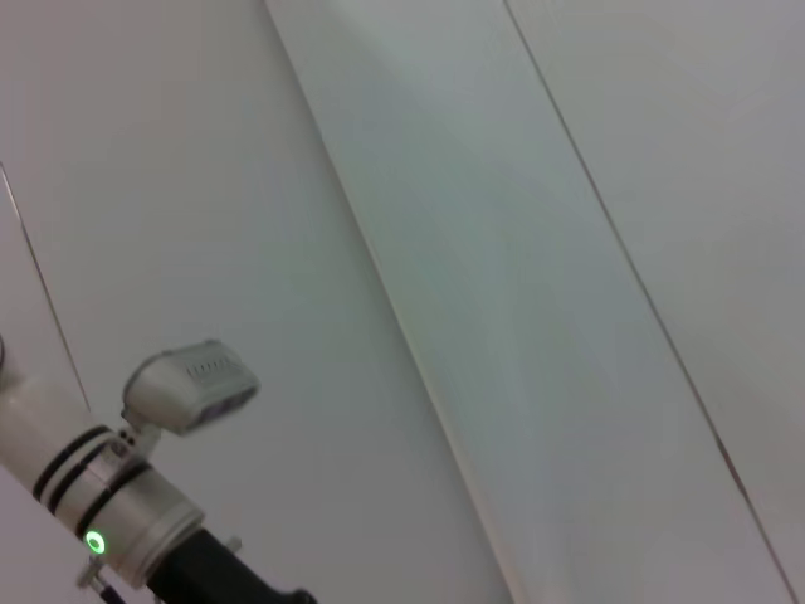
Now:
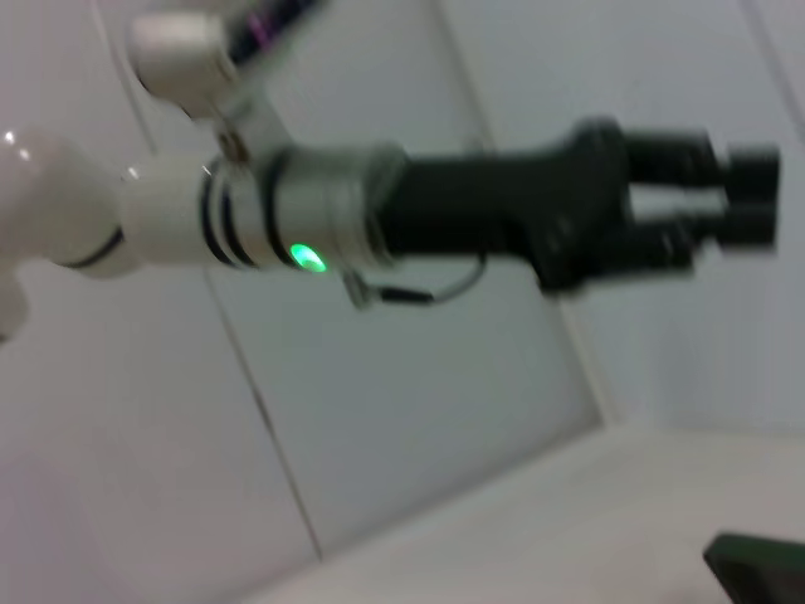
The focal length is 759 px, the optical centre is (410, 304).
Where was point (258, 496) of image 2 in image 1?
out of view
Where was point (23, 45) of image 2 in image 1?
out of view
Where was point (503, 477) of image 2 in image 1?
out of view
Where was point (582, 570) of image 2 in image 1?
out of view
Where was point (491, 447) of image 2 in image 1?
out of view
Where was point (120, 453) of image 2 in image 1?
out of view
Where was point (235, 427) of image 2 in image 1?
out of view
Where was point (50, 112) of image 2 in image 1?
out of view
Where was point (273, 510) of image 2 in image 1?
out of view
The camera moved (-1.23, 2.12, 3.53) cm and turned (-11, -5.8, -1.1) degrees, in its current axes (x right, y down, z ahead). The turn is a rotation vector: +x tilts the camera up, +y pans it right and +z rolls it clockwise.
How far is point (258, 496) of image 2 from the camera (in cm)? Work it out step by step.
Match in image 1: out of view, so can't triangulate
Depth by eye ≈ 78.8 cm
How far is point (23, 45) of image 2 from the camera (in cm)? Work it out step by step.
Match in image 1: out of view, so can't triangulate
Depth by eye ≈ 73.1 cm
